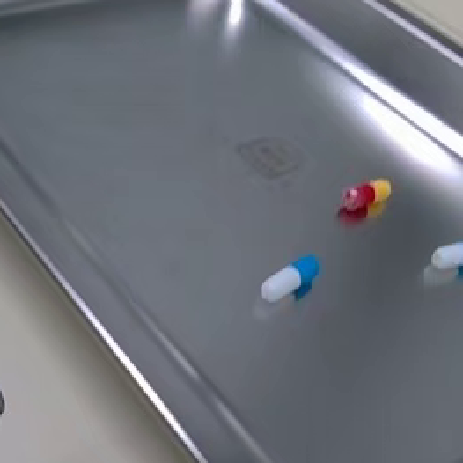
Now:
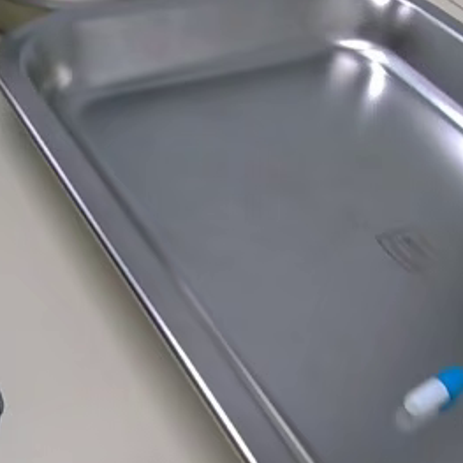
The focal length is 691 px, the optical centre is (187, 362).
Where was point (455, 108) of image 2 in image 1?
[310, 31]
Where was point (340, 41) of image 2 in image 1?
out of view
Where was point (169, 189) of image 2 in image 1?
[31, 110]
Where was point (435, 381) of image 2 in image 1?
[289, 268]
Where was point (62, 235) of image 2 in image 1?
out of view
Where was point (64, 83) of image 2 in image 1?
out of view
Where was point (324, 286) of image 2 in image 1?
[185, 192]
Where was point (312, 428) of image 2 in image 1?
[175, 317]
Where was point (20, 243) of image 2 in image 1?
out of view
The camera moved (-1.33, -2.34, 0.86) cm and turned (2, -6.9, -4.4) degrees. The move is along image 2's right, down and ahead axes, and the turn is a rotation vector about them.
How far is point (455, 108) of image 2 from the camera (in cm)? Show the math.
Same point in image 1: (310, 31)
Lens distortion: small
Without the rotation = (310, 31) rotated by (-2, 6.9, 4.4) degrees = (420, 64)
Disparity in y = 64 - 108 = -44 px
Pixels from centre = 64 - 362 = -298 px
Depth = (focal length × move down - pixels from centre × move ahead) / disparity = (691 × (-2.34) - (-298) × 0.86) / (-44) = (-1616.94 - (-256.28)) / (-44) = -1360.66 / (-44) = 30.9 cm
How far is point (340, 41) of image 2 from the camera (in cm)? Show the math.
Same point in image 1: out of view, so can't triangulate
Depth by eye ≈ 32.5 cm
